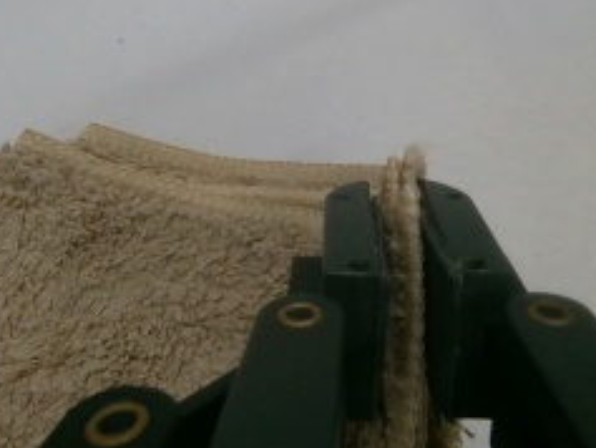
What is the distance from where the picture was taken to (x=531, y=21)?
0.681 ft

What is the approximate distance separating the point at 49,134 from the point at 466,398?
14.6cm

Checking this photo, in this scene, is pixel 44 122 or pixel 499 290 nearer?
pixel 499 290

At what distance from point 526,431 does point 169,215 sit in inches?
4.27

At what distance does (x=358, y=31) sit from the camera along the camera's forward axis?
7.82 inches

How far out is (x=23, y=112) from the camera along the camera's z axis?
0.569 ft

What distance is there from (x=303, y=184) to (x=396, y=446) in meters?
0.093

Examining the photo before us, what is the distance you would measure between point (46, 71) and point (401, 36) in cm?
12.3

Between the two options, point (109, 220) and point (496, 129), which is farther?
point (496, 129)

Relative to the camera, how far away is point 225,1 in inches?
7.90

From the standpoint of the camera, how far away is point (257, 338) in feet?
0.215

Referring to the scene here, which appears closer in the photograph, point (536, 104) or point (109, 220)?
point (109, 220)

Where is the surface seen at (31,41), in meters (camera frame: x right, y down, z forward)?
(-0.089, -0.061, 0.186)

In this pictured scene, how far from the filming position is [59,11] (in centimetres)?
19.3

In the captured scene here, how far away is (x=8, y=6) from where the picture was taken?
192 millimetres

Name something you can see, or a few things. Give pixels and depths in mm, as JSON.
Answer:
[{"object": "folded beige towel", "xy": [116, 310], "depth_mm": 131}]

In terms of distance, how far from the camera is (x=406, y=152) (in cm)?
16.9

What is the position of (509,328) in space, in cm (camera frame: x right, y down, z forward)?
(2.6, 1.3, 6.7)
